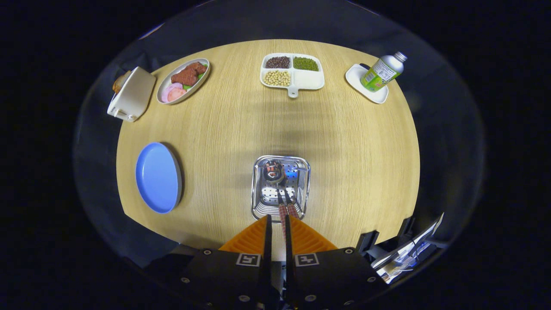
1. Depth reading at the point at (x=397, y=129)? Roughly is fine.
27 cm, roughly.
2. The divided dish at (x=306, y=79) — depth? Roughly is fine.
Its depth is about 27 cm.
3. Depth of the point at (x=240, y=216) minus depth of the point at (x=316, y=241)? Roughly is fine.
19 cm, approximately.
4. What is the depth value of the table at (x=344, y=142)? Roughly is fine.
The camera is 27 cm from the table at (x=344, y=142).
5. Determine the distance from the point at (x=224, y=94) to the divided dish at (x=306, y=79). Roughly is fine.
About 20 cm apart.
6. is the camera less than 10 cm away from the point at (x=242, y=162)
no
